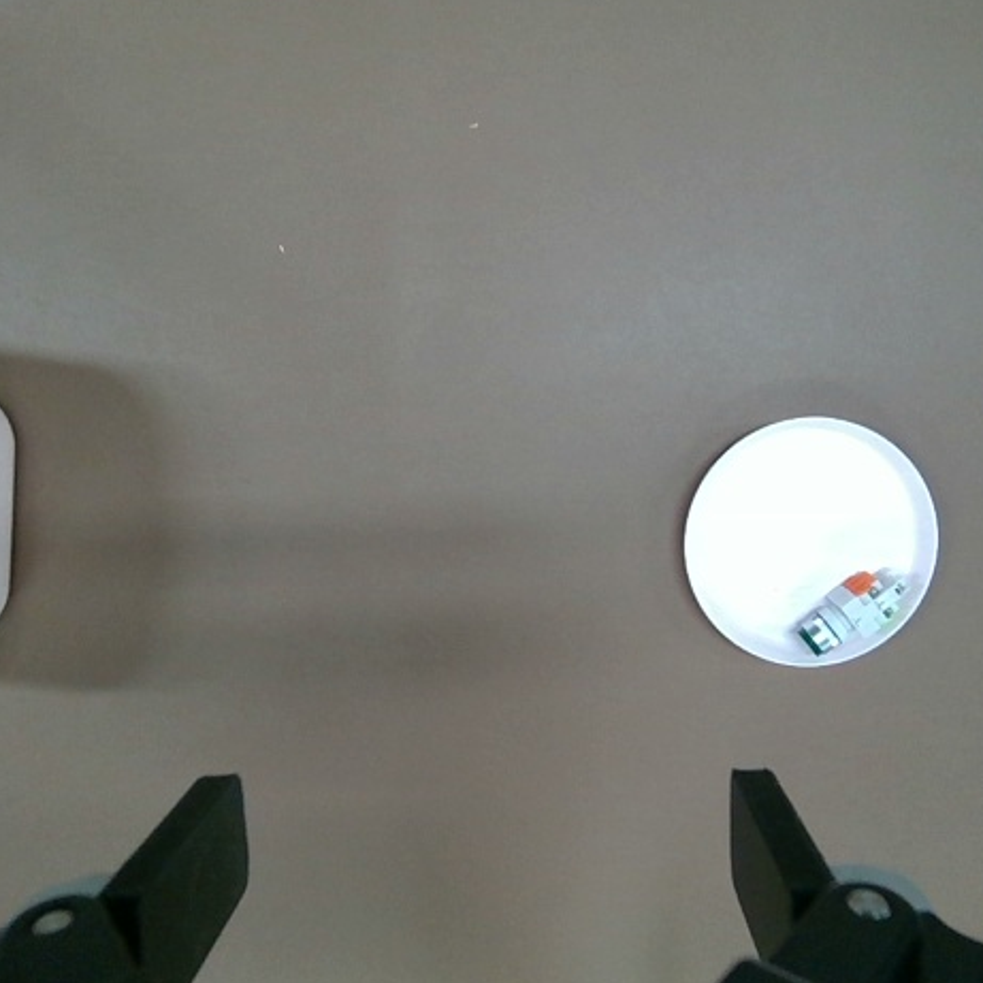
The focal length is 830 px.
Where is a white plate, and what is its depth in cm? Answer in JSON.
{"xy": [815, 500], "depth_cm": 61.2}
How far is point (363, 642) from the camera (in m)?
0.636
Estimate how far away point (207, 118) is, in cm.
59.8
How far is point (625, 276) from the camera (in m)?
0.602
